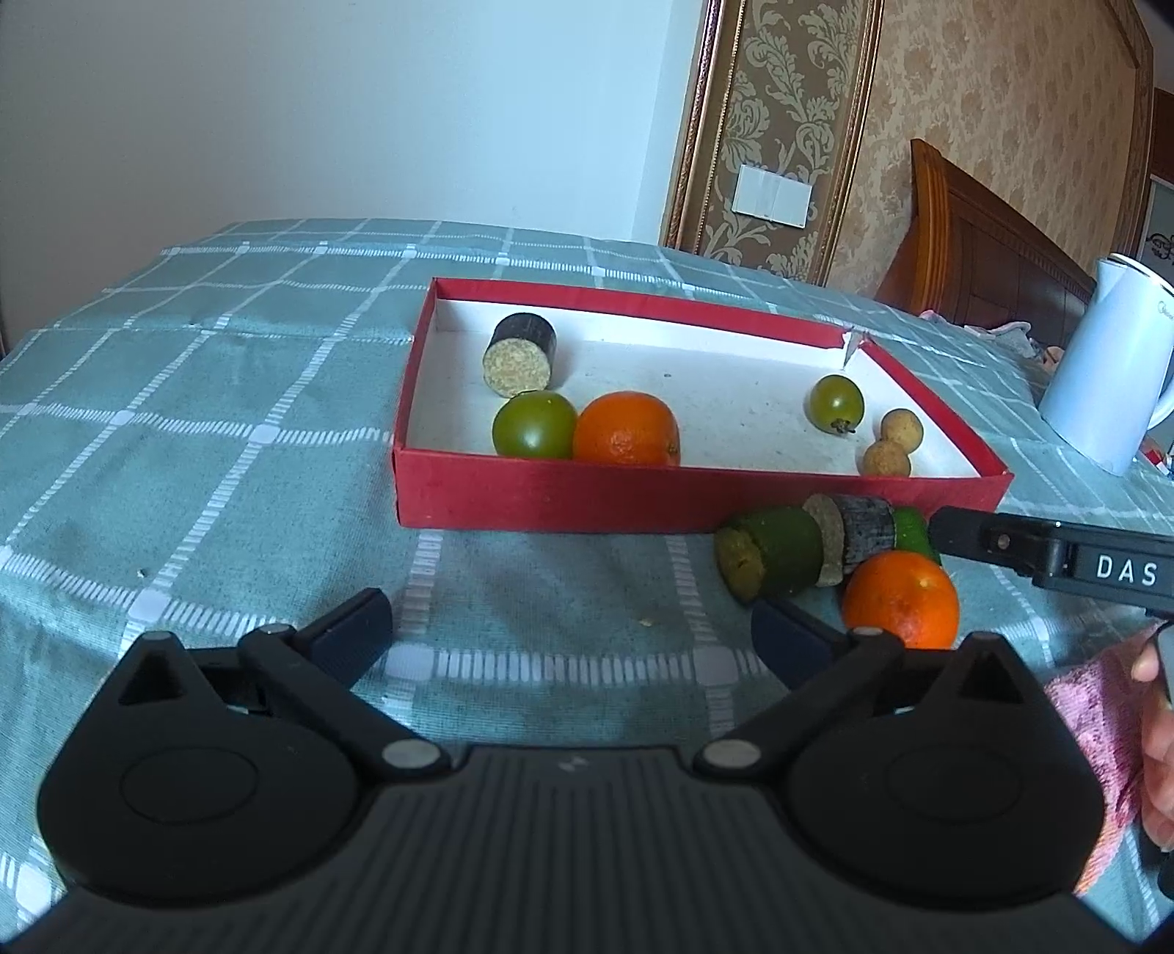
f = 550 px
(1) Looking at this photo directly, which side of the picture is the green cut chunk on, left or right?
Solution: right
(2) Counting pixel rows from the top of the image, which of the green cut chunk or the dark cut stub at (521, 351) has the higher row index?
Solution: the green cut chunk
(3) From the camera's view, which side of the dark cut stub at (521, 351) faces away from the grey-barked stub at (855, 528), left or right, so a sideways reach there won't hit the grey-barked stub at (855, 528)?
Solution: left
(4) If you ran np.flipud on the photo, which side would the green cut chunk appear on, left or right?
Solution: right
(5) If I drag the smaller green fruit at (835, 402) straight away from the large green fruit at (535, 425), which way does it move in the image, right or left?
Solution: right
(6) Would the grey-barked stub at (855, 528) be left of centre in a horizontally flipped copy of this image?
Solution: yes
